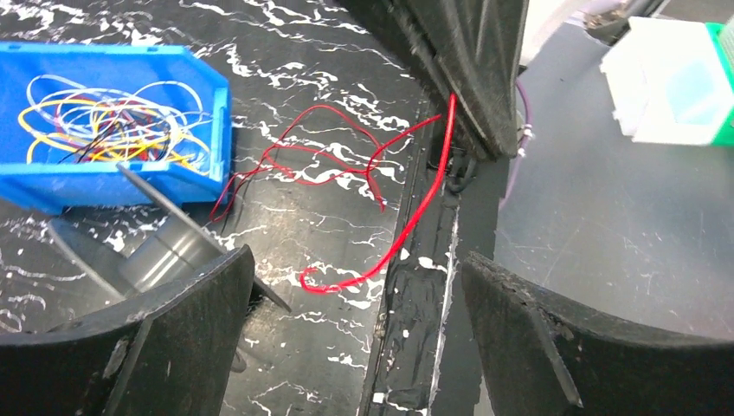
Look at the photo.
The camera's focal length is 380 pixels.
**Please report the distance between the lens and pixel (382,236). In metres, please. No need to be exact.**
Depth: 0.47 m.

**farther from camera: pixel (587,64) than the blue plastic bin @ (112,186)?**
yep

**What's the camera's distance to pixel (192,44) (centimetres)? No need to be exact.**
Close to 54 cm.

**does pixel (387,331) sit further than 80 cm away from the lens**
nope

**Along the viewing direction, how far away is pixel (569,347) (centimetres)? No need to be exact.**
The camera is 7 cm from pixel (569,347).

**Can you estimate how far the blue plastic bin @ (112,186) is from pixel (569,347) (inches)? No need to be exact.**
Straight line: 17 in.

